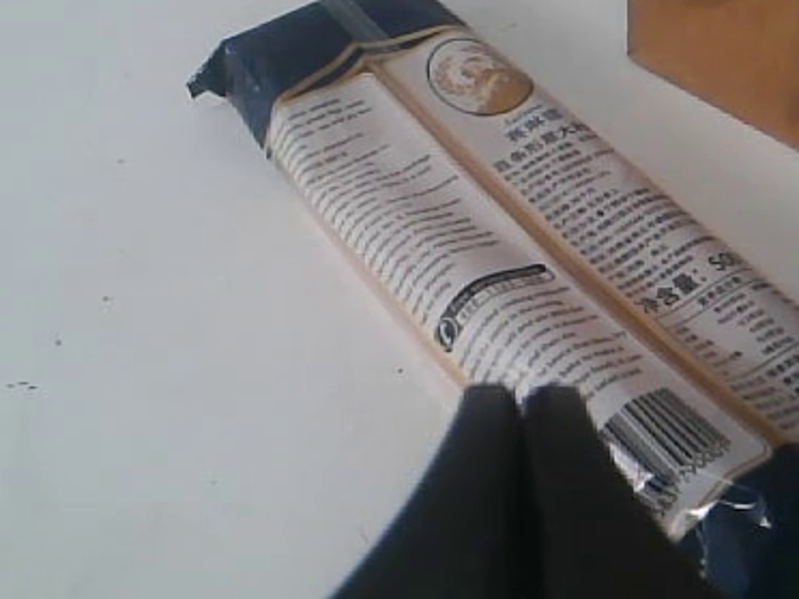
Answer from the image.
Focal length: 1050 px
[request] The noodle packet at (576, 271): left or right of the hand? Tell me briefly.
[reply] Aligning the TCP with the noodle packet at (576, 271) requires a shift to the right.
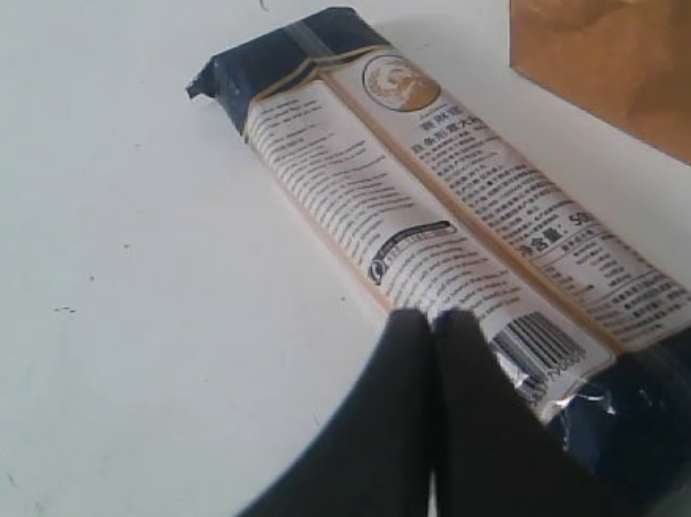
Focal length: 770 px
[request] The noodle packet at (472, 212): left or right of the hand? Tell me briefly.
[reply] Aligning the TCP with the noodle packet at (472, 212) requires a shift to the right.
